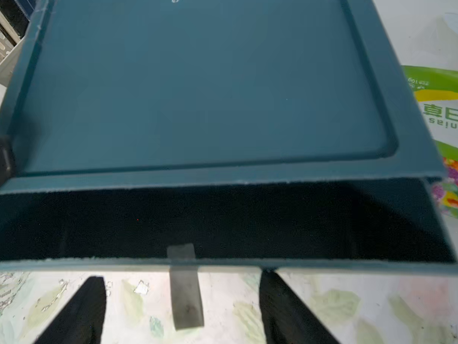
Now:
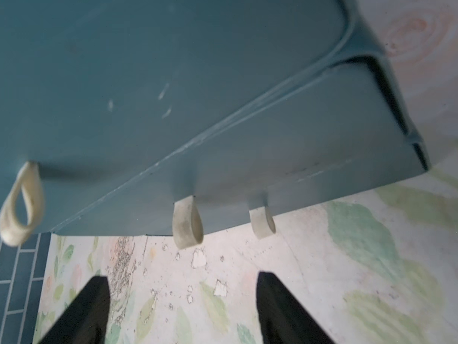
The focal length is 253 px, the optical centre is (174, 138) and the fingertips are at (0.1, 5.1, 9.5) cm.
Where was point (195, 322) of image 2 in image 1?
[109, 313]
